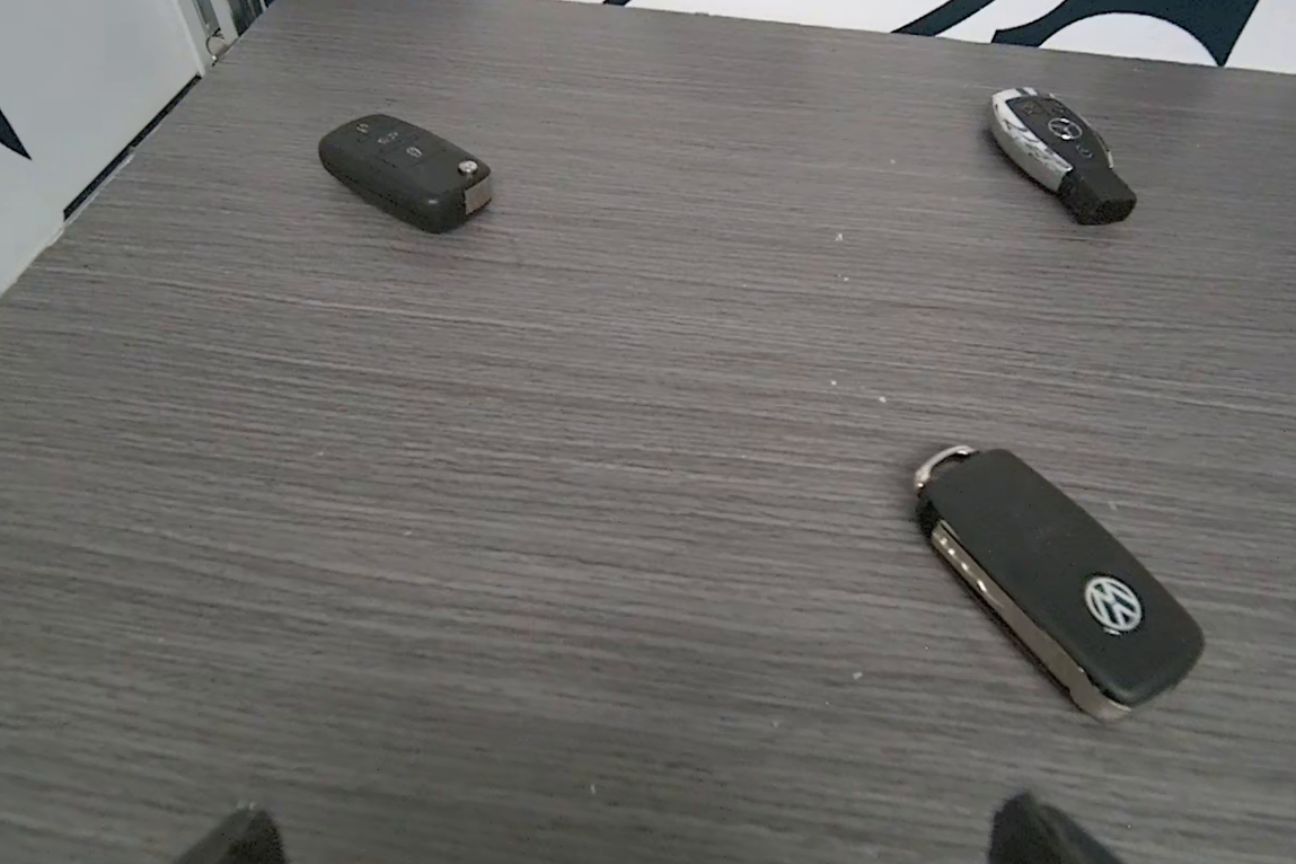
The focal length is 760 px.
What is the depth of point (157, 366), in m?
0.237
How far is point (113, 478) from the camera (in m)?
0.209
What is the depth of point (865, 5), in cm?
39.8
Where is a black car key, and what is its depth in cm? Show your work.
Position in the image: (1056, 579)
Endpoints: (1001, 619), (1100, 526)
Apparent size = √((1100 − 1001)² + (619 − 526)²) = 136 px
Actual size ≈ 3.5 cm
Distance = focal length × actual size / apparent size = 760 × 3.5 / 136 = 19.6 cm
